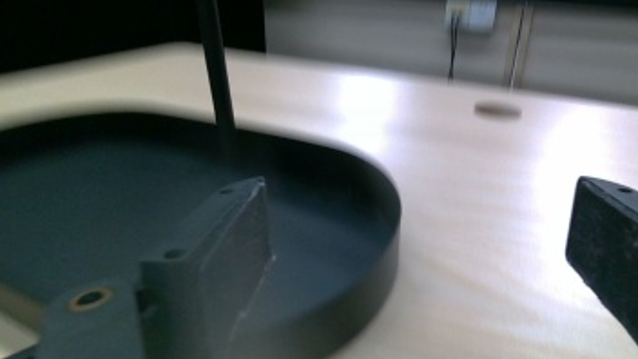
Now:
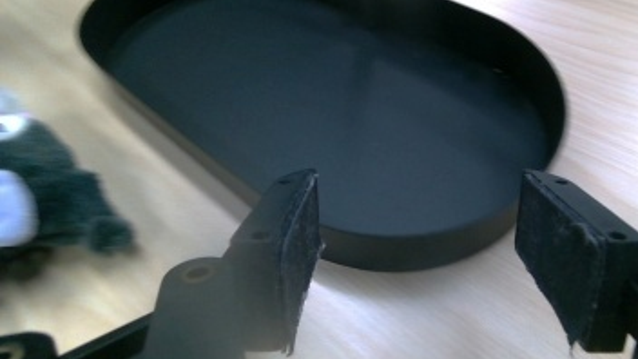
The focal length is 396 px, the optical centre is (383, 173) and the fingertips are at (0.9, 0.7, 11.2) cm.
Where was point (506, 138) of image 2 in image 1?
[358, 241]
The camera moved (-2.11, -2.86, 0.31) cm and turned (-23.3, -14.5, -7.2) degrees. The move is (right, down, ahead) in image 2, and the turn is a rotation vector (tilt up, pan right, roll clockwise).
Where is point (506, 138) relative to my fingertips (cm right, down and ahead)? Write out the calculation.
Same point in image 1: (358, 241)
Lens distortion: small
Corrected for the turn = (358, 241) rotated by (23.3, 14.5, 7.2) degrees = (463, 80)
Disparity in y = 80 - 138 = -58 px
Pixels from centre = 80 - 173 = -93 px
Depth = (focal length × move down - pixels from centre × move ahead) / disparity = (396 × (-2.86) - (-93) × 0.31) / (-58) = (-1132.56 - (-28.83)) / (-58) = -1103.73 / (-58) = 19.0 cm
Right of the camera = (x - centre x) × depth / focal length = (506 - 383) × 19.0 / 396 = 5.9 cm
Down from the camera = (y - centre y) × depth / focal length = (138 - 173) × 19.0 / 396 = -1.7 cm
Offset = (right, down, depth) - fingertips = (5.9, -1.7, 19.0) - (0.9, 0.7, 11.2) = (5.0, -2.4, 7.8) cm
Between the fingers? no
